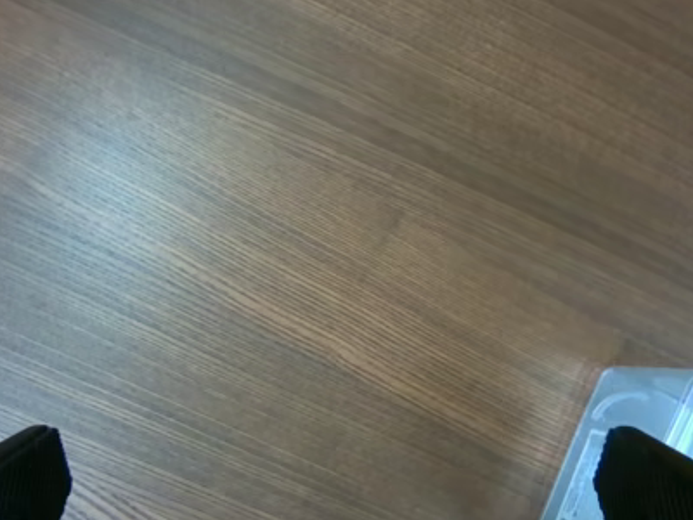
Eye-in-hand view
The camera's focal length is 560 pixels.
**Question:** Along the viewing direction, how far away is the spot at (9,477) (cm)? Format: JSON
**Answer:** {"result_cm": 7.9}

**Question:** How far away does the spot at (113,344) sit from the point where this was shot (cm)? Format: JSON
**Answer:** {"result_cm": 32.0}

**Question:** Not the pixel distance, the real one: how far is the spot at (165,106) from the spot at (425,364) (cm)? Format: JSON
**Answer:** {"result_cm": 22.2}

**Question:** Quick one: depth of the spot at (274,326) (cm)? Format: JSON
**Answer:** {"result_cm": 33.3}

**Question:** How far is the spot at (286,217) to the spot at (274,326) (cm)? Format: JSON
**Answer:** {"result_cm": 6.6}

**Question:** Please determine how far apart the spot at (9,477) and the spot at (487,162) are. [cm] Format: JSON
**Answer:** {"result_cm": 32.8}

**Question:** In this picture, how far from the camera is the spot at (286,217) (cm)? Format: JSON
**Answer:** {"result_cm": 34.1}

